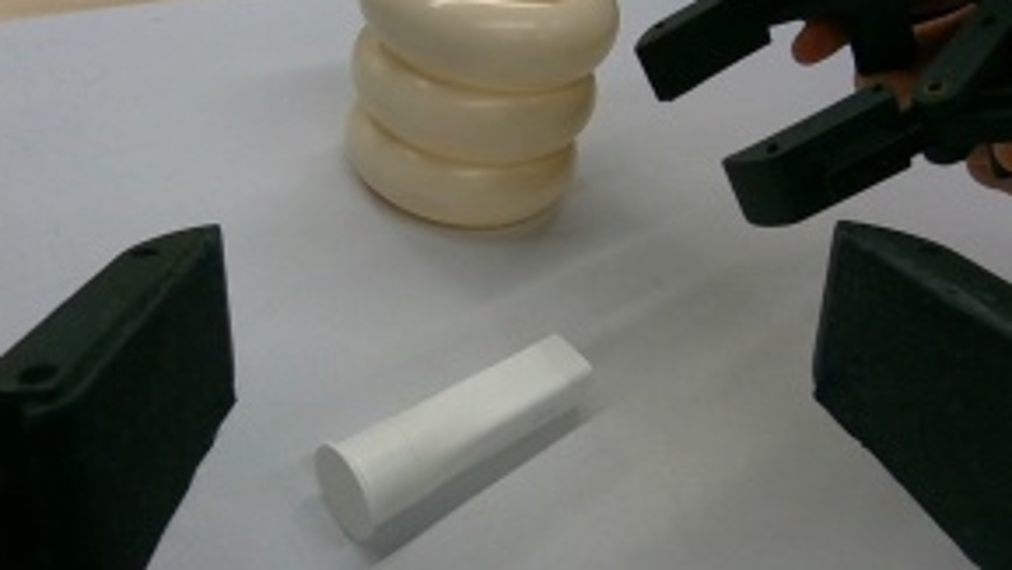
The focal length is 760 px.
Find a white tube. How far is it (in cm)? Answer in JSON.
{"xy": [379, 470], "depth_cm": 19.7}
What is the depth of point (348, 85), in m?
0.40
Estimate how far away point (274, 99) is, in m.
0.38
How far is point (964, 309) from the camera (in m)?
0.08
